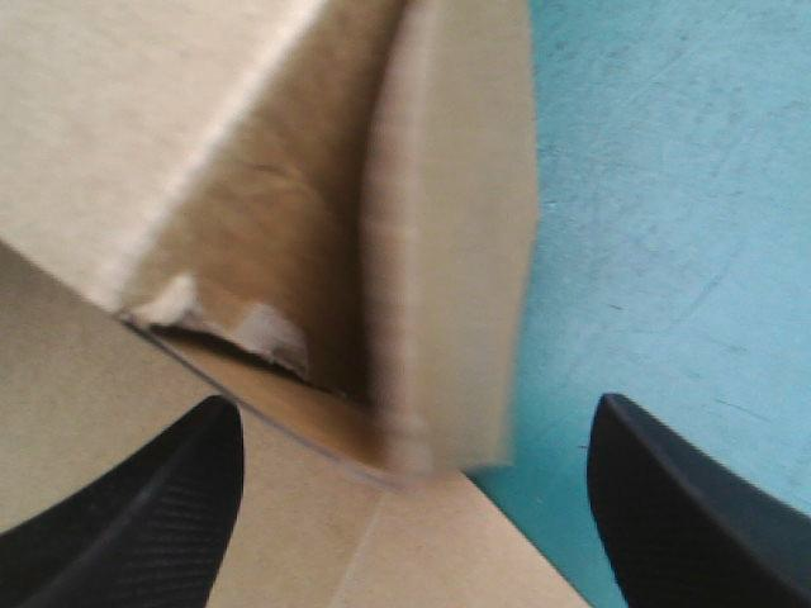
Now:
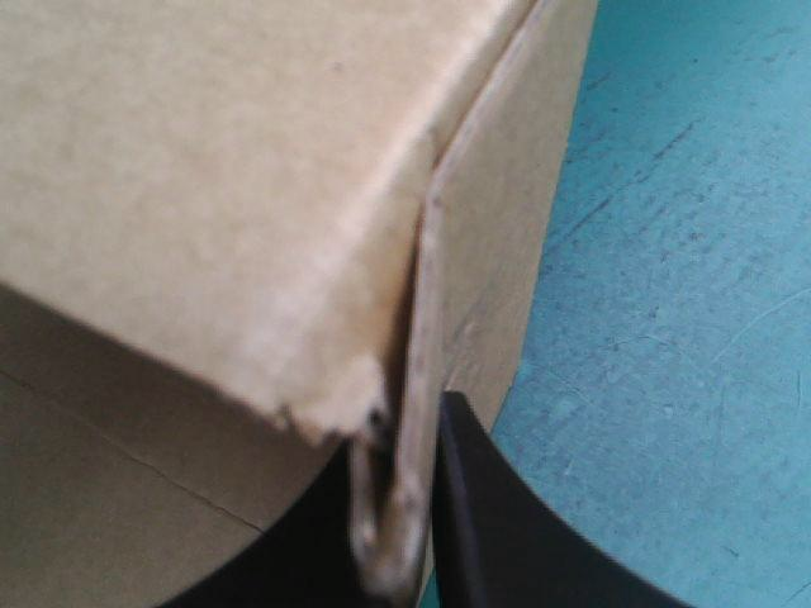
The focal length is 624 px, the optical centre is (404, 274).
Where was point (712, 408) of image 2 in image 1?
[587, 194]
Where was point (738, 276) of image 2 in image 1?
[602, 71]
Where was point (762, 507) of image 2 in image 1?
[634, 265]
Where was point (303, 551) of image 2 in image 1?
on the gripper
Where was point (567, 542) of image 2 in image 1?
on the gripper
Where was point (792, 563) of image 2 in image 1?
[663, 304]
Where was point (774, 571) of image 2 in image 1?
[649, 314]
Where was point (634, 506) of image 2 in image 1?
[529, 288]
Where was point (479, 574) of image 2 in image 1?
on the gripper
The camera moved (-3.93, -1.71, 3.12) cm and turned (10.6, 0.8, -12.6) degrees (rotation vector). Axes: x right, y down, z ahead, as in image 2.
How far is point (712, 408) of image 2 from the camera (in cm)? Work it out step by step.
In image 1: (587, 194)
Lens distortion: small
Without the rotation = (587, 194) rotated by (-10.6, -0.8, 12.6) degrees = (578, 350)
Disparity in x = 578 - 712 = -134 px
Pixels from centre = 578 - 404 = 174 px
Depth = (focal length * move right - pixels from centre * move ahead) / disparity = (624 * (-3.93) - 174 * 3.12) / (-134) = (-2452.32 - 542.88) / (-134) = -2995.2 / (-134) = 22.4 cm
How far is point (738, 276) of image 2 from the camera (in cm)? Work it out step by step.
In image 1: (602, 71)
Lens distortion: small
Without the rotation = (602, 71) rotated by (-10.6, -0.8, 12.6) degrees = (611, 237)
Disparity in x = 611 - 738 = -127 px
Pixels from centre = 611 - 404 = 207 px
Depth = (focal length * move right - pixels from centre * move ahead) / disparity = (624 * (-3.93) - 207 * 3.12) / (-127) = (-2452.32 - 645.84) / (-127) = -3098.16 / (-127) = 24.4 cm
